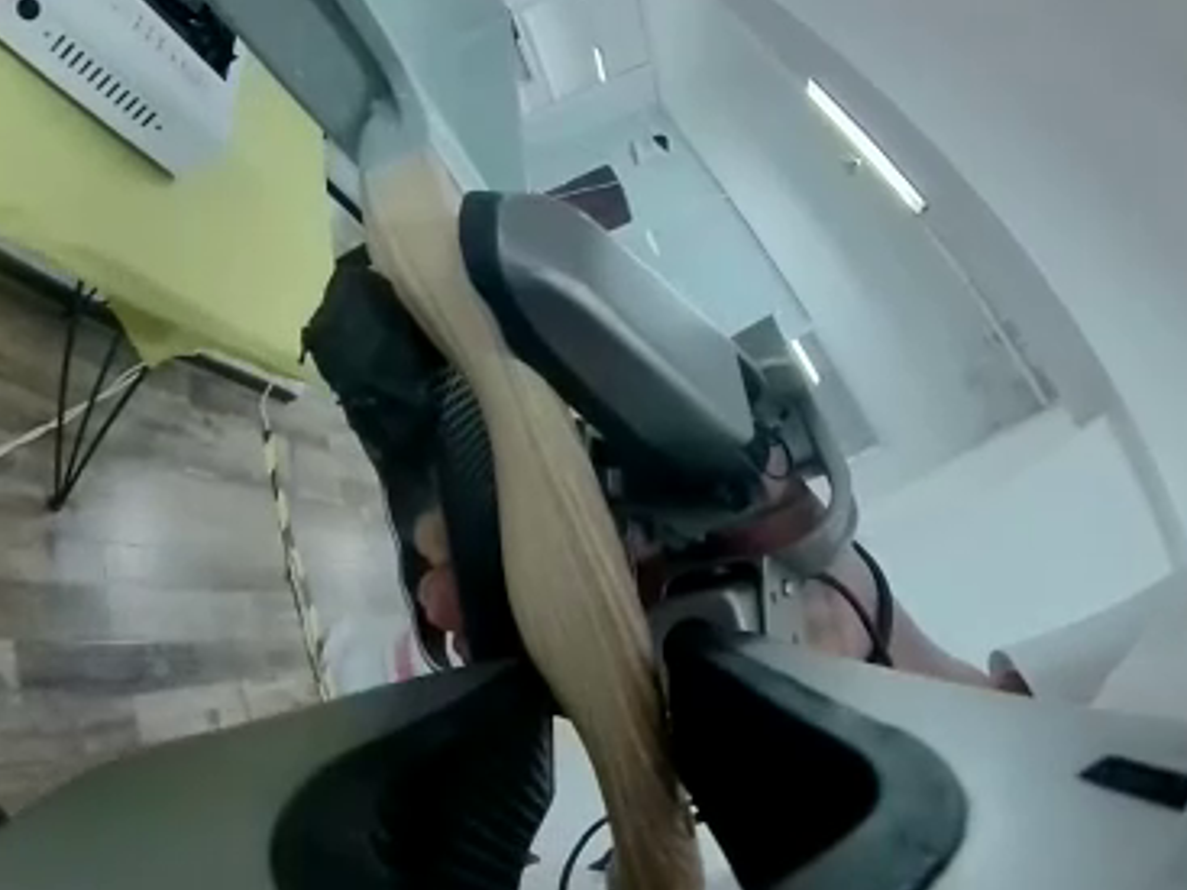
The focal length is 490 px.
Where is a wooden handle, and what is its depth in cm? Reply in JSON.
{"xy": [544, 512], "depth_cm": 8.7}
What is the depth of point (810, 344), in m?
3.37
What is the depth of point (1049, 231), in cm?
115.6
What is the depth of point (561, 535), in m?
0.09
